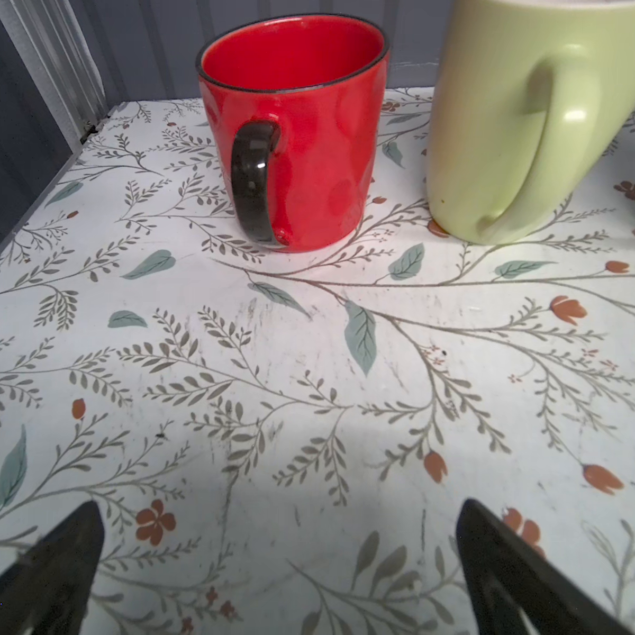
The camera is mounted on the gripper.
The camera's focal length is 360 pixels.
Question: my fingertips and the red mug at x=293, y=138: how far apart, in cm?
Answer: About 13.4 cm from the red mug at x=293, y=138.

